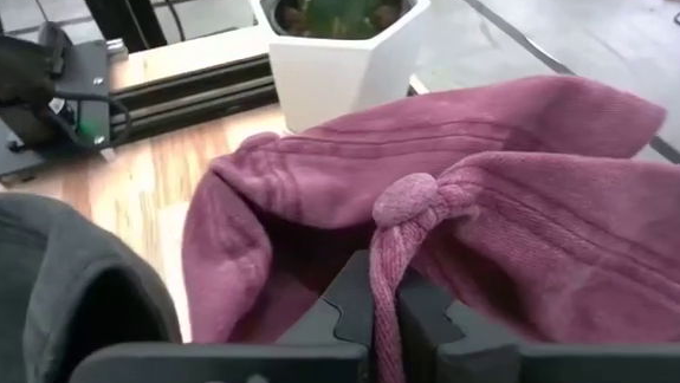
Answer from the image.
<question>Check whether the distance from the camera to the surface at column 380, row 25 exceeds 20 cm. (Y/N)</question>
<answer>Y.</answer>
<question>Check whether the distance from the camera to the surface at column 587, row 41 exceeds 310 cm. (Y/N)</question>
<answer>N.</answer>
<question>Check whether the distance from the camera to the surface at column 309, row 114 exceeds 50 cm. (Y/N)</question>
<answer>N.</answer>
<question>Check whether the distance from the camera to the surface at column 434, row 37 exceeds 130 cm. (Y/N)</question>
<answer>Y.</answer>
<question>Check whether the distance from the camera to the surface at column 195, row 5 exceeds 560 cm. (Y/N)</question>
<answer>N.</answer>
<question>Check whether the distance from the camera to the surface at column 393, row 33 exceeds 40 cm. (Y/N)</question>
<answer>N.</answer>
